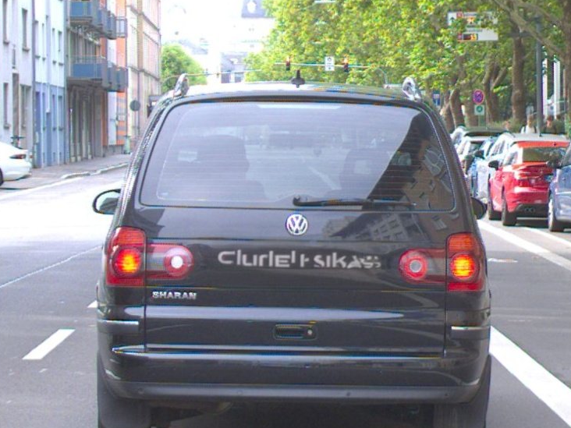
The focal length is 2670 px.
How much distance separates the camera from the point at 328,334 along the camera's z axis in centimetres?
1081

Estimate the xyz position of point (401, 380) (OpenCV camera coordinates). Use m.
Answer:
(0.47, 0.67, 10.91)

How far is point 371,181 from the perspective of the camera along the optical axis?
36.0ft

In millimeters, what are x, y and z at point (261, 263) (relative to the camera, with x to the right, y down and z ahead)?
(-97, 198, 10955)

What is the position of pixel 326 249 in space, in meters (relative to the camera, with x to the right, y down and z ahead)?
(0.16, 0.14, 10.77)

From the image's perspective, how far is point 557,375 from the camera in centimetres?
1719

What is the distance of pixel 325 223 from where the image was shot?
10.9 m

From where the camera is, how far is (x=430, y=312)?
11.0 metres

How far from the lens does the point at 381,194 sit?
433 inches

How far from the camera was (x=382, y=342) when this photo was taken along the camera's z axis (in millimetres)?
10887

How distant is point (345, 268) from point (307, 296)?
19cm

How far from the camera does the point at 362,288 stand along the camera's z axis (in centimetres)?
1089

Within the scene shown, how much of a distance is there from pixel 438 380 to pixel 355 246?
64 centimetres

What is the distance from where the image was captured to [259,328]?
432 inches
